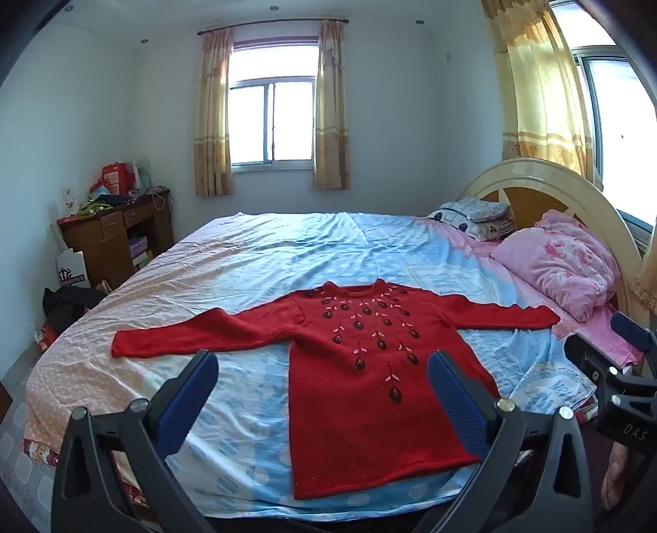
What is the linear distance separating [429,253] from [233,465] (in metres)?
0.949

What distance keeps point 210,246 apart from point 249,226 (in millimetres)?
379

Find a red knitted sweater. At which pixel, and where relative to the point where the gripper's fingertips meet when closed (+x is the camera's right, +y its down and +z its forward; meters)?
(370,369), offset (0.083, 0.117, 0.270)

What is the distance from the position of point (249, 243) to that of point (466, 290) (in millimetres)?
847

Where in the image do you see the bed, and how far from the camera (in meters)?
[255,246], 0.982 meters

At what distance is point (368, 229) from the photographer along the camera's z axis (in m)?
1.285

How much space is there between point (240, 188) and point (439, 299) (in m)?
2.230

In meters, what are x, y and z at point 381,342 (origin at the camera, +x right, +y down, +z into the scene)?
(0.116, 0.121, 0.461)

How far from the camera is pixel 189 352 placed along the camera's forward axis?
41.5 centimetres

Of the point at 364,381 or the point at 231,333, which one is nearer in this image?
the point at 364,381

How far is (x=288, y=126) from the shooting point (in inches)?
84.11

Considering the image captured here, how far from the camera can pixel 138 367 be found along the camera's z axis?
35.2 cm

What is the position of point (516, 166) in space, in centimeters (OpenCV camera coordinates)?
(119.3, -69.5, 107.0)

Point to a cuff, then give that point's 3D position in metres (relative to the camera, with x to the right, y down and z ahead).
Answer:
(123, 345), at (-0.408, 0.135, 0.389)

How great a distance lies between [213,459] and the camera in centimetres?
24.7

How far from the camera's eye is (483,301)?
599mm

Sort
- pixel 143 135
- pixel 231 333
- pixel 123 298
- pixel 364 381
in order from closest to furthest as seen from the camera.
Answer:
pixel 364 381 < pixel 231 333 < pixel 123 298 < pixel 143 135

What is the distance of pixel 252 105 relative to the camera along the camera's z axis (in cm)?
201.2

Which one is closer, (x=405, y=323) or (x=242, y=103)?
(x=405, y=323)

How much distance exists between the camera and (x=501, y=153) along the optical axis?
3.996ft
